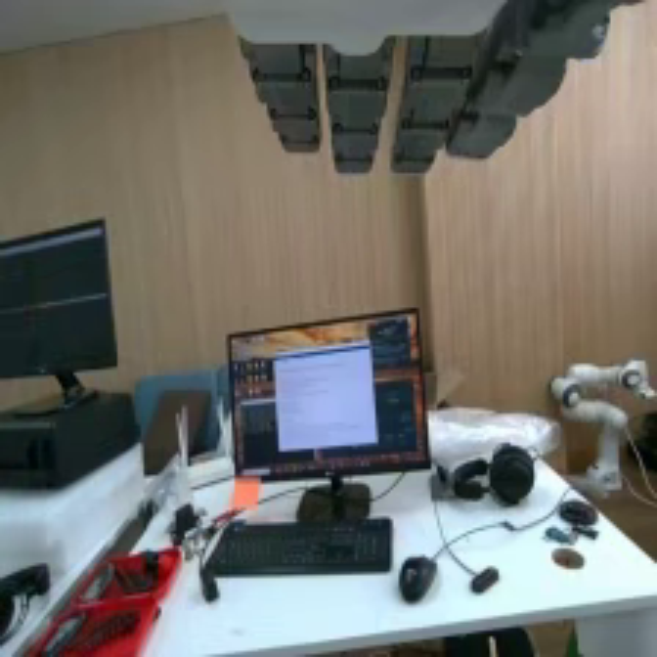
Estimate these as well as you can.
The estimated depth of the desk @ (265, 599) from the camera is 0.83 m.
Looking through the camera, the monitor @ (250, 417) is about 1.12 m away.
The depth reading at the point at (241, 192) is 2.69 m.
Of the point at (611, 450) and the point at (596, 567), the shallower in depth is the point at (596, 567).
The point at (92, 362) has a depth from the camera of 1.14 m.
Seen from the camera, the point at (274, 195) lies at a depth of 2.69 m.
